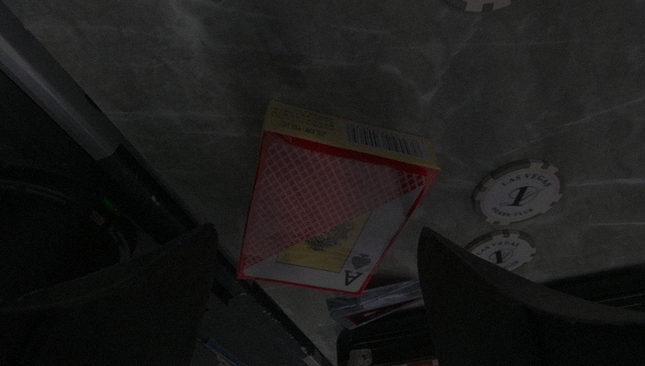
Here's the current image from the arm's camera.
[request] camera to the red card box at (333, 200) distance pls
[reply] roughly 139mm
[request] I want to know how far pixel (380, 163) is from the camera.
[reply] roughly 127mm
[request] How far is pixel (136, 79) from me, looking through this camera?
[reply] roughly 128mm
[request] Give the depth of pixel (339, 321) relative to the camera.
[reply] roughly 235mm
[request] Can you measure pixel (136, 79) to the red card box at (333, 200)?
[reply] roughly 84mm
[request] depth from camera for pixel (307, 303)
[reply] roughly 233mm
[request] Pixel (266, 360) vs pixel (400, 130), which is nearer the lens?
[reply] pixel (400, 130)
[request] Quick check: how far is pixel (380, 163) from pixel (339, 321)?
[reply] roughly 147mm
